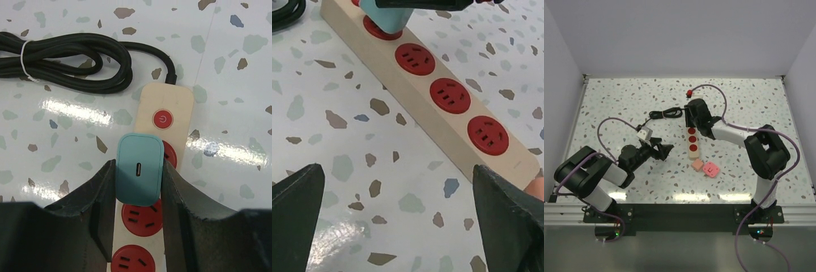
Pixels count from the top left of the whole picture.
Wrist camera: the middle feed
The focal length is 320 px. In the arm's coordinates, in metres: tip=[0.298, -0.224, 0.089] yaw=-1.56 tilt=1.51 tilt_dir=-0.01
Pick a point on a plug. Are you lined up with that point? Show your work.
Plug: at (391, 20)
Where the gripper would land, going straight down: (362, 229)
Error right in the image ~ -0.003 m
Error up in the image ~ 0.147 m
Image right, in the arm's axes = (cos(yaw), sin(yaw)) = (cos(-1.56), sin(-1.56)) = (0.011, -1.000)
Image up, in the arm's axes = (-sin(yaw), cos(yaw)) = (1.000, 0.011)
Move = error right * image right + error up * image up = -0.003 * (0.011, -1.000) + 0.147 * (1.000, 0.011) = (0.147, 0.005) m
Target = tip + move = (0.298, -0.224) + (0.147, 0.005) = (0.445, -0.219) m
Length of the move = sqrt(0.147**2 + 0.005**2) = 0.147 m
Lined up (within 0.02 m)? 0.147 >= 0.02, so no
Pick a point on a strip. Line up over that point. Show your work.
Strip: at (436, 89)
Where the gripper would land, going straight down: (362, 229)
Error right in the image ~ 0.045 m
Error up in the image ~ 0.112 m
Image right, in the arm's axes = (cos(yaw), sin(yaw)) = (cos(-1.56), sin(-1.56)) = (0.011, -1.000)
Image up, in the arm's axes = (-sin(yaw), cos(yaw)) = (1.000, 0.011)
Move = error right * image right + error up * image up = 0.045 * (0.011, -1.000) + 0.112 * (1.000, 0.011) = (0.112, -0.044) m
Target = tip + move = (0.298, -0.224) + (0.112, -0.044) = (0.410, -0.268) m
Length of the move = sqrt(0.112**2 + (-0.044)**2) = 0.120 m
Already lined up (within 0.02 m)? 0.120 >= 0.02, so no
